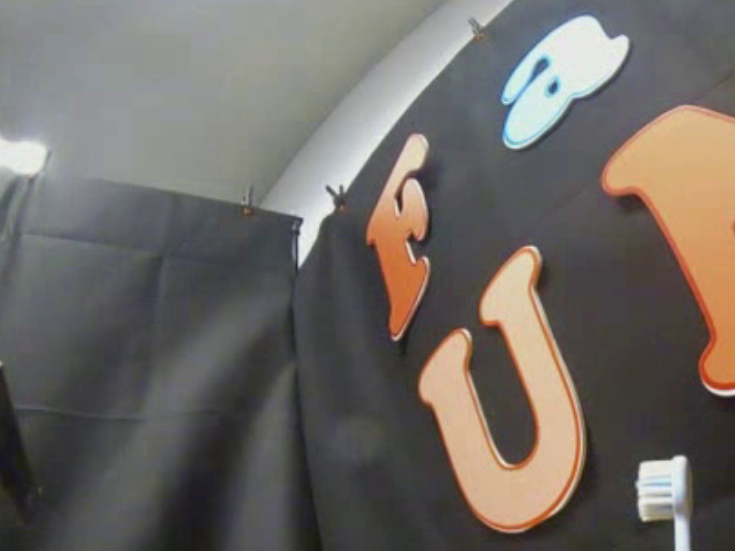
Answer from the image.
Please tell me the depth of the point at (534, 426) as seen from the camera. In m, please. Tell me briefly.
About 0.592 meters from the camera.
Now determine: the point at (581, 425) or the point at (225, 376), which is farther from the camera? Tell me briefly.
The point at (225, 376), it's more distant.
In this picture, how far from the camera is the point at (503, 359)? In m, please. Tell me briefly.
The depth is 0.666 meters.
How far away does the point at (485, 526) sit from the point where this was shot? In m, please. Tell me briefly.
0.640 meters.
Roughly how far is the point at (581, 425) from the point at (503, 359) in the actual scene? In m, please. Tell me briefly.
Roughly 0.158 meters in a straight line.
How far is the point at (614, 11) from me, looking through this camera? In m, please. Tell me briefly.
It's about 0.642 meters away.
